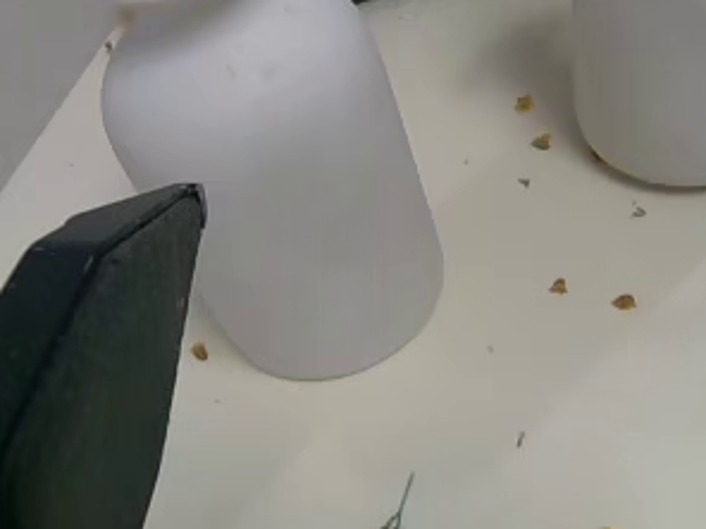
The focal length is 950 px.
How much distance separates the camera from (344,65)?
0.808 ft

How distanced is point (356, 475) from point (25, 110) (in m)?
0.268

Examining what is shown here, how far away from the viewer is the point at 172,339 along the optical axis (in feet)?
0.320

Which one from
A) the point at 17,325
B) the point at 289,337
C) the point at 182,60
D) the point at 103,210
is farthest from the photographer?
the point at 289,337

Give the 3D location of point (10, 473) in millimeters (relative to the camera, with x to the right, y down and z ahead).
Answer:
(-22, 13, 64)

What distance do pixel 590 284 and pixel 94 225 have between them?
0.238 m

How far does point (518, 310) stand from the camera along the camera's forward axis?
0.305 metres

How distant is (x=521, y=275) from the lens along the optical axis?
31.3cm

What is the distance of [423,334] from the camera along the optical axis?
0.311m

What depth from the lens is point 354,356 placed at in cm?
30.1

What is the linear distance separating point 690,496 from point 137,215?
206 millimetres

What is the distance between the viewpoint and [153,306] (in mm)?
91

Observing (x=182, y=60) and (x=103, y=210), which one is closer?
(x=103, y=210)

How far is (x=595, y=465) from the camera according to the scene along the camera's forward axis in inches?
10.44

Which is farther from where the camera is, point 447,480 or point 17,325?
point 447,480

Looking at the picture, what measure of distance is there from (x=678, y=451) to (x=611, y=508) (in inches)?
0.98

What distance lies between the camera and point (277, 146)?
9.59 inches

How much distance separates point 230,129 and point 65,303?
0.558ft

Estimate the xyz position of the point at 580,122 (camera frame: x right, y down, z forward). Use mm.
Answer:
(81, -50, 325)

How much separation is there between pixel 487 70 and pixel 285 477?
0.611 ft

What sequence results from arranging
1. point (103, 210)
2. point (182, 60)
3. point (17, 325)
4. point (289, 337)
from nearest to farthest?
point (17, 325)
point (103, 210)
point (182, 60)
point (289, 337)

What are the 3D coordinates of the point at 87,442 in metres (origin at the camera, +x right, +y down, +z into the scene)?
(-0.020, 0.013, 0.074)
